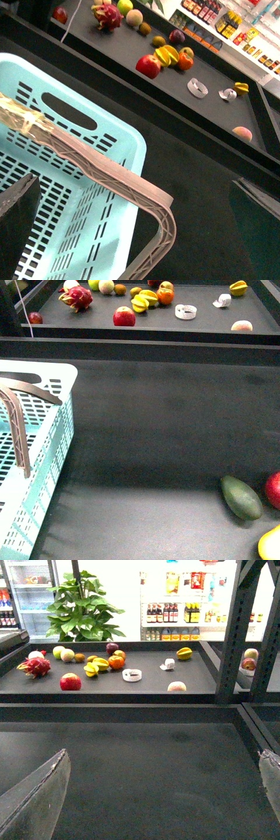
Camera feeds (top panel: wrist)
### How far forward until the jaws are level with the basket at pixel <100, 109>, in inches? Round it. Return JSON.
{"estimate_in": 12}

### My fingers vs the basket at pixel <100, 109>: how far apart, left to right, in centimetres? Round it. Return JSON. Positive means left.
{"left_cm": 3}

